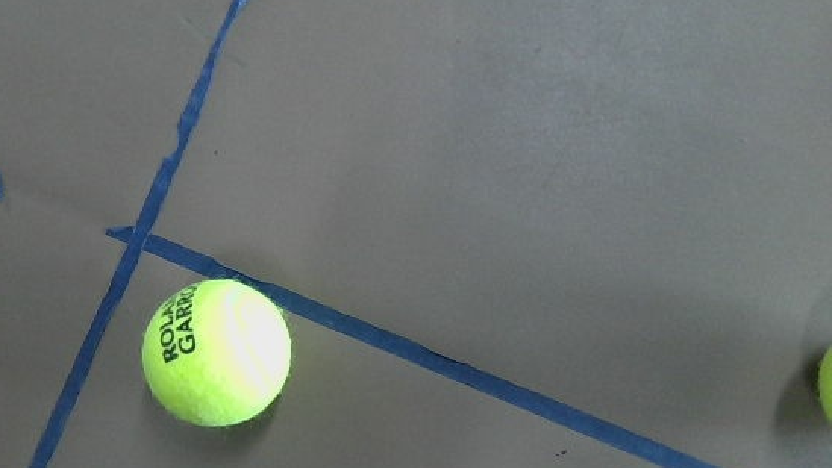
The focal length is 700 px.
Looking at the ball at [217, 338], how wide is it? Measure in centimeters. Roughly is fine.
approx. 7 centimeters
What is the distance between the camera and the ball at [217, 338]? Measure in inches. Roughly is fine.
approx. 12 inches
